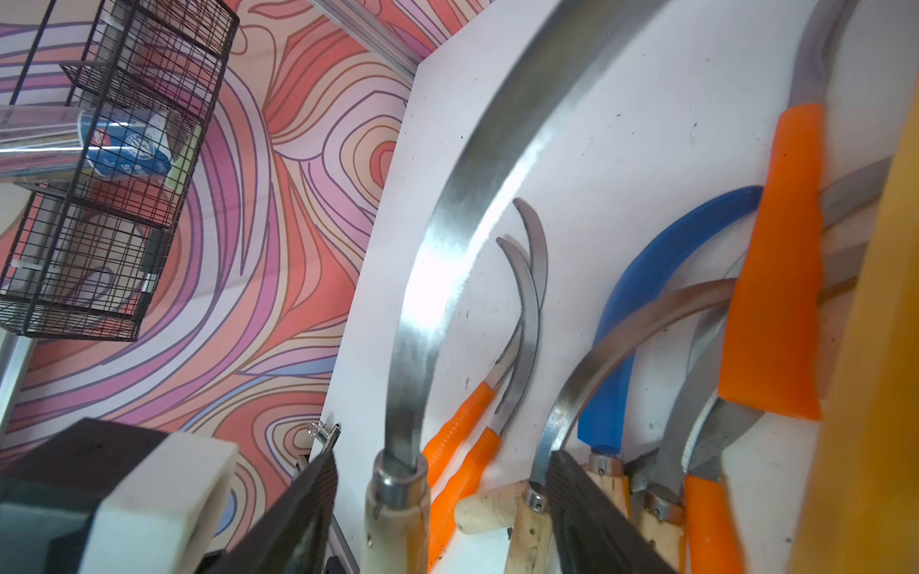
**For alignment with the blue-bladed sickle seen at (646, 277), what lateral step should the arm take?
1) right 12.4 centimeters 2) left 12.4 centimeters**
1

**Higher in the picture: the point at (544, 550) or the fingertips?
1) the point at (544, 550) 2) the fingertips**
2

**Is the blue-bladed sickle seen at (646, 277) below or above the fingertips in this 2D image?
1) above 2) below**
1

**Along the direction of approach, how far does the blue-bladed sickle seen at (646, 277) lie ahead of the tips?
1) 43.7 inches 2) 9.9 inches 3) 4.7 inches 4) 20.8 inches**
3

